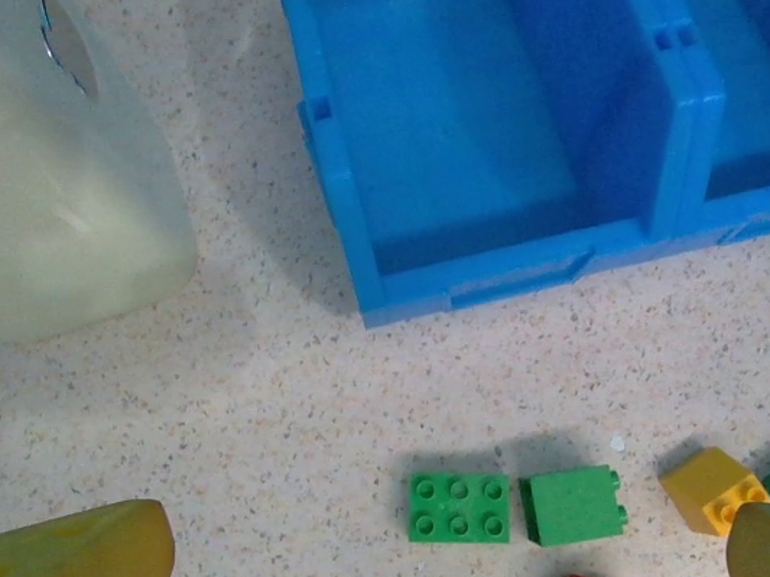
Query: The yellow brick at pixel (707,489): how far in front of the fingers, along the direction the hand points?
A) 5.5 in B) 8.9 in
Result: A
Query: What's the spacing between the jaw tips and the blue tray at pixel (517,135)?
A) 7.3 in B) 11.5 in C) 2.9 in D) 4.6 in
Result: B
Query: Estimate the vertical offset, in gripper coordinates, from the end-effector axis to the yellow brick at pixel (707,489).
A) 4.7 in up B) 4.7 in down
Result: B
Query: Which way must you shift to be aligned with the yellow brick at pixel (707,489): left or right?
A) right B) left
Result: A
